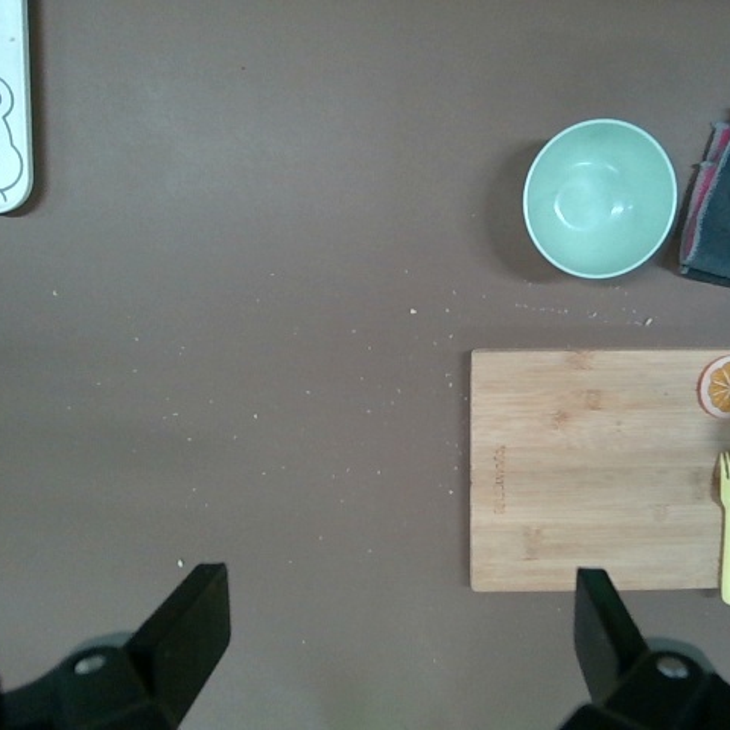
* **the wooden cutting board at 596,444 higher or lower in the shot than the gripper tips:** higher
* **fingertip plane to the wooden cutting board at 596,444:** 14.6 in
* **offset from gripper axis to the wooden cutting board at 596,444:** right by 6.0 in / down by 2.1 in
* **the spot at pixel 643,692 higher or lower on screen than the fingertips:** lower
